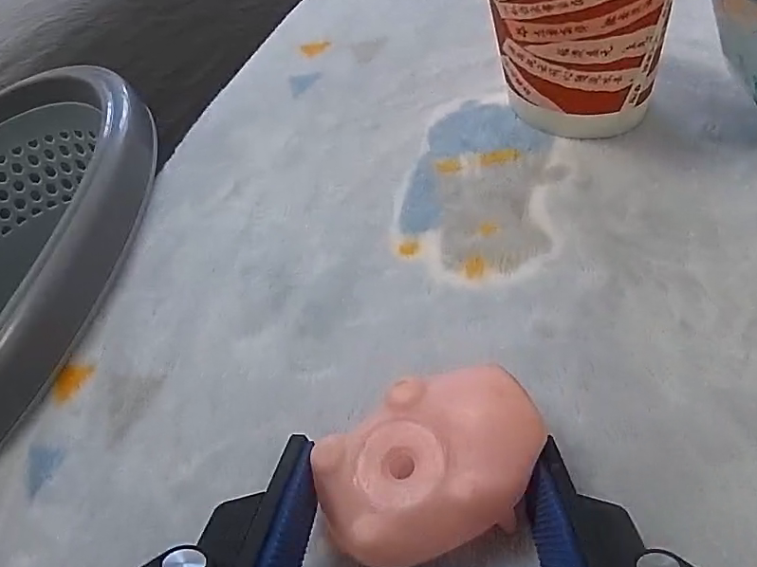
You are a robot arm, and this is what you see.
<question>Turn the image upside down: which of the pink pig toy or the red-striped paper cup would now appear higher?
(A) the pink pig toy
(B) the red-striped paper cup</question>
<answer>A</answer>
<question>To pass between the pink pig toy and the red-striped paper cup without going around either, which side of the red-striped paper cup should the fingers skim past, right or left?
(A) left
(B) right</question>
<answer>A</answer>
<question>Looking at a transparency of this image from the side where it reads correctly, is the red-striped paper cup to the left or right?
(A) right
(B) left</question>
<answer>A</answer>
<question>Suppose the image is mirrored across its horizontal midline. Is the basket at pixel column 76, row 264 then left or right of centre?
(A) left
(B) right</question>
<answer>A</answer>
